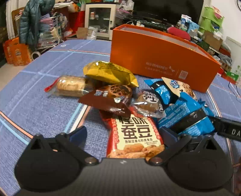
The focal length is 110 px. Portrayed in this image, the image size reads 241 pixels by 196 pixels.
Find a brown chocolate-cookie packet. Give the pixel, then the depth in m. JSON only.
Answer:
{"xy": [111, 98], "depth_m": 0.154}

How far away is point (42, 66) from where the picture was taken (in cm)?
26.5

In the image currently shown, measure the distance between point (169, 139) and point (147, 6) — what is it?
1813 mm

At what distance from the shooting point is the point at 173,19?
1.23 m

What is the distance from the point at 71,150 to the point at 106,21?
1770mm

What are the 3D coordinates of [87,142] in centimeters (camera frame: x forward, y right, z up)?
(14.2, -5.1, -5.8)

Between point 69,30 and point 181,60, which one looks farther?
point 69,30

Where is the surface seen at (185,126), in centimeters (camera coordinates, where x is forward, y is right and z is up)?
(12.5, 7.7, -3.3)

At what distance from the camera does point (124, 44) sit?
0.22 metres

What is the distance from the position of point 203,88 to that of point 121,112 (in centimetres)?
26.8

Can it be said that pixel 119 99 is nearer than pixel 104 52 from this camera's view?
Yes

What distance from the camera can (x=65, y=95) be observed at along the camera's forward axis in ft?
0.64

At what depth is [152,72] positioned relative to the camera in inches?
10.24

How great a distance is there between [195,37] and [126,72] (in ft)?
5.13

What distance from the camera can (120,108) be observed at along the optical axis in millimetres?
138

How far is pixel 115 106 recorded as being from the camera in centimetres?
14.0

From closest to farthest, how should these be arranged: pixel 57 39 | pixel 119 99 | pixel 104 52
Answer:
pixel 119 99
pixel 104 52
pixel 57 39

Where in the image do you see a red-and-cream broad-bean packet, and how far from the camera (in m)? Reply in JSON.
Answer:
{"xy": [133, 135], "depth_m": 0.122}

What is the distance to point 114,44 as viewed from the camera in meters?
0.23
